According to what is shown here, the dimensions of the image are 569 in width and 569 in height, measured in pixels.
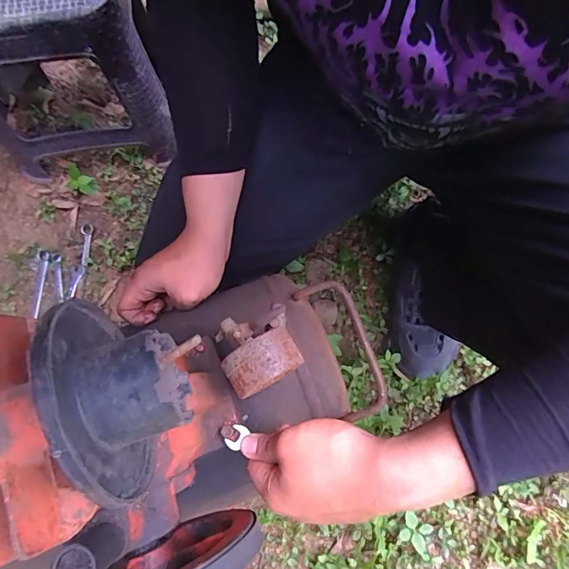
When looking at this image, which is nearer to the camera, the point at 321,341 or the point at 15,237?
the point at 321,341

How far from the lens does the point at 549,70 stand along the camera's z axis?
0.776 feet

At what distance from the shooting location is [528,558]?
1.795 ft

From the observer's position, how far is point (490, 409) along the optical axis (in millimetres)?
239

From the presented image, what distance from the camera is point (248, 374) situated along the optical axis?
0.26 metres

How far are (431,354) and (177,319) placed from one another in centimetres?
40.1

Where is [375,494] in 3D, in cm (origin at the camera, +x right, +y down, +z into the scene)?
(5.8, 13.3, 24.6)

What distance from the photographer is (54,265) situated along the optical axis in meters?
0.75

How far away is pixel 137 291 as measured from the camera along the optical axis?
0.43m

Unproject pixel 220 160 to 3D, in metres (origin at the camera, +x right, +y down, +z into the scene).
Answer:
(-0.064, -0.123, 0.420)

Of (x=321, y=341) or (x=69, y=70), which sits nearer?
(x=321, y=341)

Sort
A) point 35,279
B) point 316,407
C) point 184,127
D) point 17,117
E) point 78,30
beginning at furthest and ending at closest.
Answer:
point 17,117 > point 35,279 > point 78,30 > point 184,127 > point 316,407

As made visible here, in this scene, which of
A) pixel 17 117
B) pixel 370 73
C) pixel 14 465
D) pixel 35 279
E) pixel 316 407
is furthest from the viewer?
pixel 17 117

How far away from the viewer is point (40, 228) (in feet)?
2.53

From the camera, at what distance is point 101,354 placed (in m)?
0.15

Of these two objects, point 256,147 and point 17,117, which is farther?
point 17,117

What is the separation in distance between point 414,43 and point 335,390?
0.28 metres

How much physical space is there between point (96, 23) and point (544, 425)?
0.66 meters

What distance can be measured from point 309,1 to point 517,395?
10.77 inches

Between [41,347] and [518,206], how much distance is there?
1.357ft

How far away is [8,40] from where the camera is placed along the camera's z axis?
0.55 metres

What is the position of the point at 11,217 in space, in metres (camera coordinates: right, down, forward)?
(-0.520, -0.124, 0.785)

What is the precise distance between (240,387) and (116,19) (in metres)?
0.56
